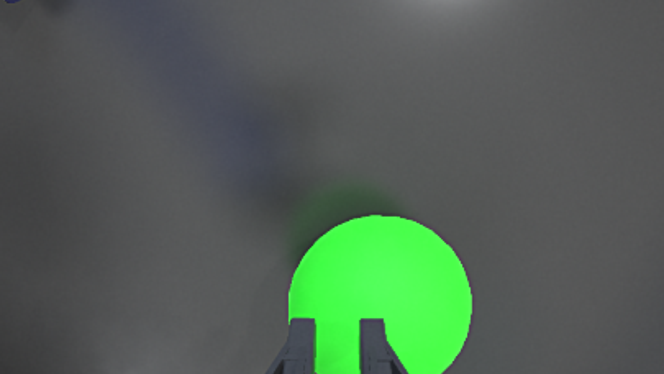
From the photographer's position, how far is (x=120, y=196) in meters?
0.16

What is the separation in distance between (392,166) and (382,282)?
0.218 feet

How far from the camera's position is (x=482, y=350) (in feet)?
0.64

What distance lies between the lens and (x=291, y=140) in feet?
0.55

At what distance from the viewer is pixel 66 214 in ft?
0.53

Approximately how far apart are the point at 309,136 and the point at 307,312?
72 millimetres

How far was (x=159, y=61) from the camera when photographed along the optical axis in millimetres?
155

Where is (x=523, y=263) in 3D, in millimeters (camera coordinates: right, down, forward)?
(95, 37, 188)

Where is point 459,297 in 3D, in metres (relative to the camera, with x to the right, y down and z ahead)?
(0.041, 0.035, 0.125)

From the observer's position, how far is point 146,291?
0.17 meters

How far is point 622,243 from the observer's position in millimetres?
194

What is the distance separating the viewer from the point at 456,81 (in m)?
0.17
